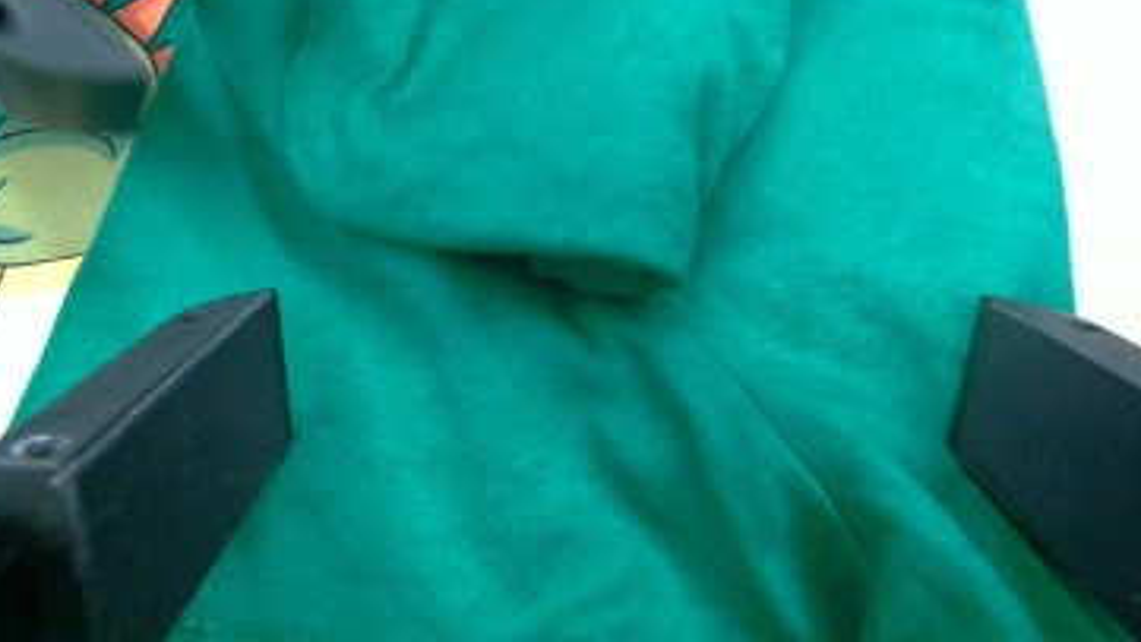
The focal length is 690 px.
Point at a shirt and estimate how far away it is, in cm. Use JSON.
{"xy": [545, 406], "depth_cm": 8.2}
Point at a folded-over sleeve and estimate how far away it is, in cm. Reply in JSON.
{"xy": [513, 121], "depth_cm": 7.8}
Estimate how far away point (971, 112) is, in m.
0.094
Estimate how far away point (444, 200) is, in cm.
7.8
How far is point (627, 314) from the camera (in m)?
0.085
